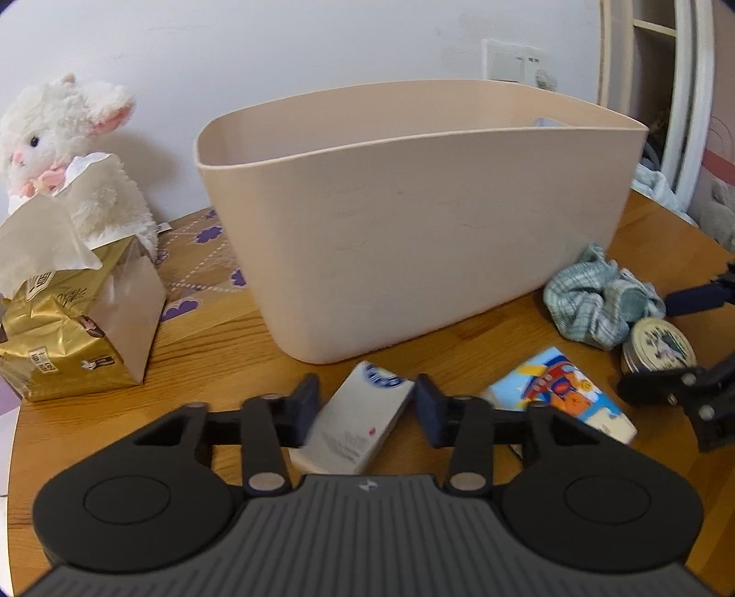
(1) Determine the distance from the surface at (251, 319) to the surface at (556, 88). Tell me briefly.
Solution: Around 68.1 cm.
(2) Determine the distance from the surface at (575, 205) to the surface at (612, 197). Tell me briefly.
Solution: Around 5.0 cm.
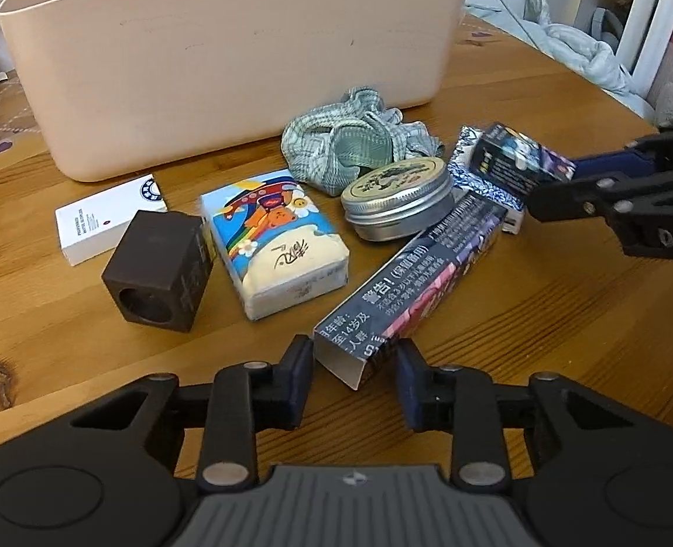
(3) Determine the distance from the surface at (80, 309) to the surface at (355, 207). Tell me briefly.
Solution: Around 13.8 cm.
(4) Determine the distance from the surface at (207, 86) to the surface at (54, 409). Tell me briefly.
Solution: Around 17.1 cm.
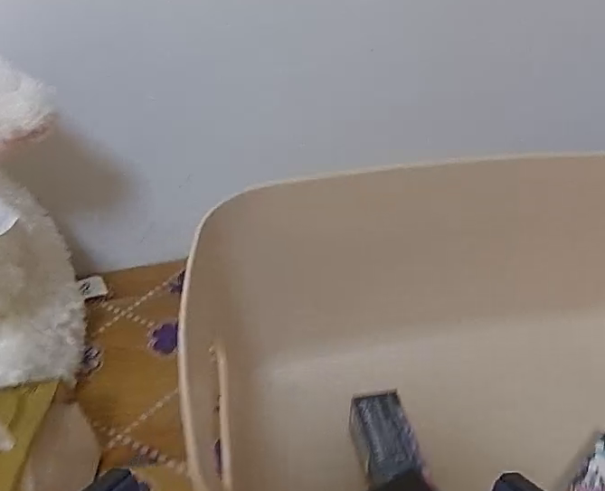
(5) Determine the distance from the surface at (509, 123) to the surface at (598, 212). Tell me briefly.
Solution: Around 13.9 cm.
(6) Determine the distance from the surface at (112, 274) to the surface at (488, 430). Tell me briefly.
Solution: Around 28.5 cm.
